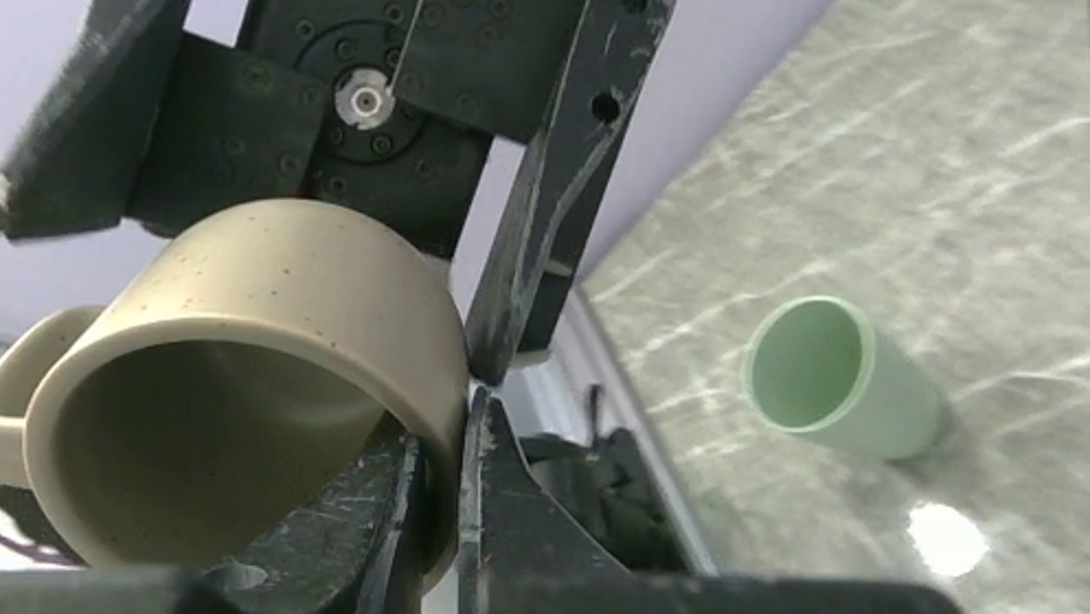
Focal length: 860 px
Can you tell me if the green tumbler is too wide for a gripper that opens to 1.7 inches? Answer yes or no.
yes

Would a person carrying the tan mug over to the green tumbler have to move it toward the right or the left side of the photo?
right

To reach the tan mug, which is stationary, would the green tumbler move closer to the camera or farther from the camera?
closer

